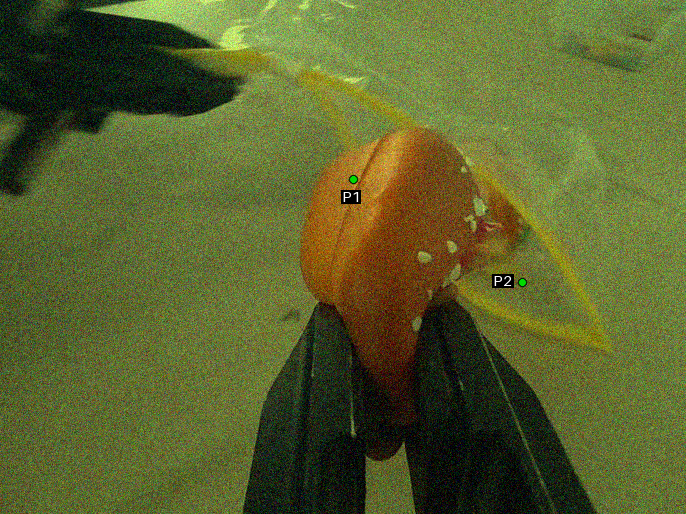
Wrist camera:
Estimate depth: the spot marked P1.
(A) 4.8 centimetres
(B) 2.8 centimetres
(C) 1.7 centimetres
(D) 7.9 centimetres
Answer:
D
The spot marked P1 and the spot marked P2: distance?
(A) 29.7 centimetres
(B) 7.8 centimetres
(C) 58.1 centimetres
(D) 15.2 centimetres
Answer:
D
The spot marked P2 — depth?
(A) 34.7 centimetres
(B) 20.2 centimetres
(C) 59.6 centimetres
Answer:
B
